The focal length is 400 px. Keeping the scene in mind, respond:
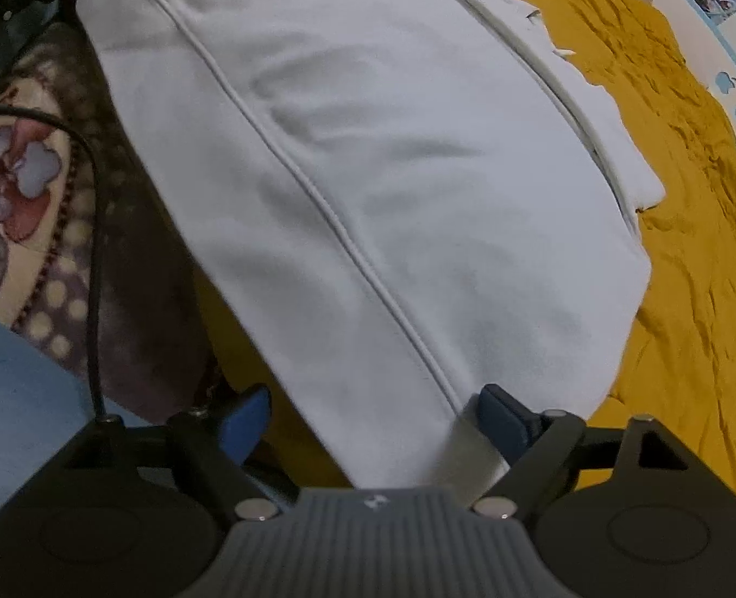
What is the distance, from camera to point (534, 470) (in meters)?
0.072

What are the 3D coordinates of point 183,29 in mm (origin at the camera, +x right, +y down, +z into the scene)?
(-87, -125, 144)

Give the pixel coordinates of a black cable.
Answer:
[96,283]

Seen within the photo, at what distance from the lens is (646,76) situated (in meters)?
0.915

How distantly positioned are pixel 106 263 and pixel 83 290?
2.3 cm

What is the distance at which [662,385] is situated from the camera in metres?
0.254

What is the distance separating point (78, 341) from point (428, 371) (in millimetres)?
199

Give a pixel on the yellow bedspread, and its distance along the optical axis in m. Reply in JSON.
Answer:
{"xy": [697, 234], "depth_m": 0.494}

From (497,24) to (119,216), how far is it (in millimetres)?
337

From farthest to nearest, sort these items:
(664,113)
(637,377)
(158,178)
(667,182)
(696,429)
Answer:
1. (664,113)
2. (667,182)
3. (696,429)
4. (637,377)
5. (158,178)

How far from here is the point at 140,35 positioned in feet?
0.467

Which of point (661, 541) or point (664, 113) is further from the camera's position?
point (664, 113)

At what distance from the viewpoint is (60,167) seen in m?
0.203

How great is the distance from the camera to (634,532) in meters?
0.045

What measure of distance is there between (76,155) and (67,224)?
0.051m

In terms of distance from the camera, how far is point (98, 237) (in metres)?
0.213

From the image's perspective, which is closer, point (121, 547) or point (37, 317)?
point (121, 547)

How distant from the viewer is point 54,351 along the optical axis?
183mm

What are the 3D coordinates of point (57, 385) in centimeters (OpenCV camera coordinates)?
(-17.2, 4.8, 17.3)
